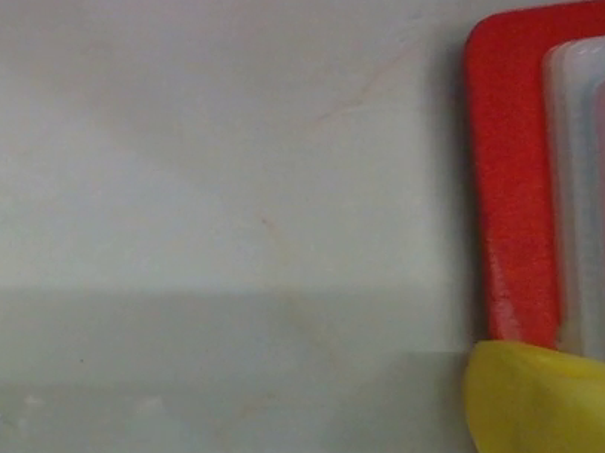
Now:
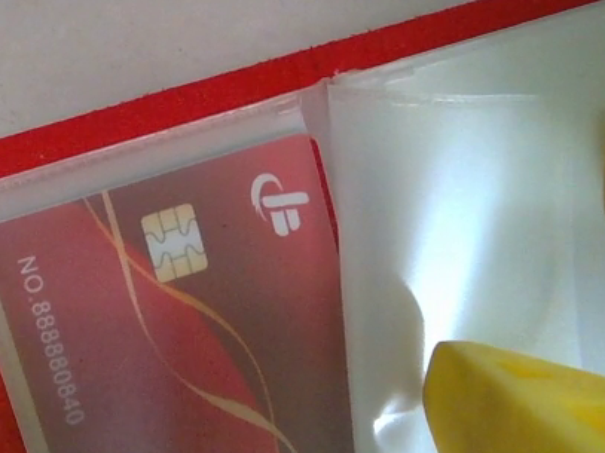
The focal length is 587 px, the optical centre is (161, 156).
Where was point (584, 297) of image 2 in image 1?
out of view
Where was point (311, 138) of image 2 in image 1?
out of view
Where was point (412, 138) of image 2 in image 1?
out of view
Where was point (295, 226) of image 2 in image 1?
out of view
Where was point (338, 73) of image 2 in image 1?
out of view
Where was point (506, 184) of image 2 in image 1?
out of view
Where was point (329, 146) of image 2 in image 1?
out of view
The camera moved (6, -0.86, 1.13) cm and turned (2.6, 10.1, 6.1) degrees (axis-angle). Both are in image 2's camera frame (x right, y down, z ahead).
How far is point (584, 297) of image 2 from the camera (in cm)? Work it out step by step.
Same point in image 1: out of view, so can't triangulate
Depth by eye: about 11.1 cm
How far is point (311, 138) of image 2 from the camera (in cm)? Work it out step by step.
Same point in image 1: out of view, so can't triangulate
Depth by eye: about 10.1 cm
